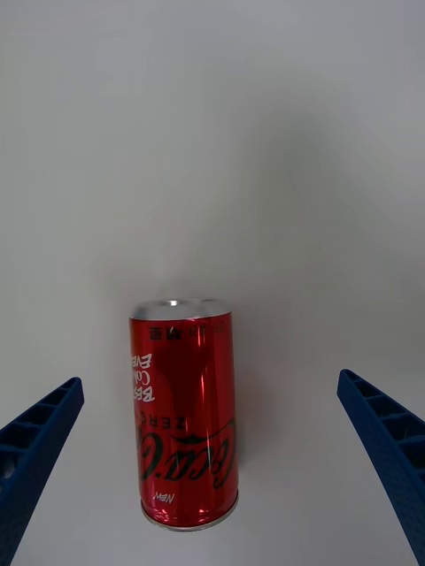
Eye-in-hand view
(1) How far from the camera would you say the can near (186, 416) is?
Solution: About 15.8 centimeters.
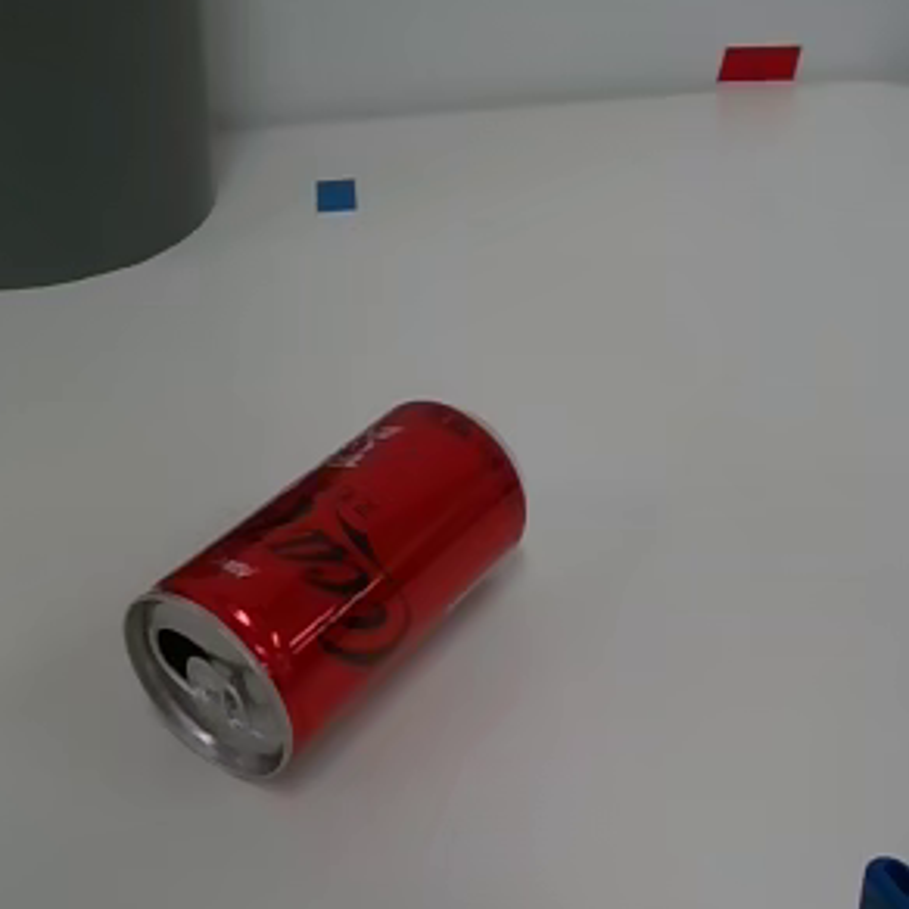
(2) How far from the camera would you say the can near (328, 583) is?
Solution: About 28.4 centimeters.
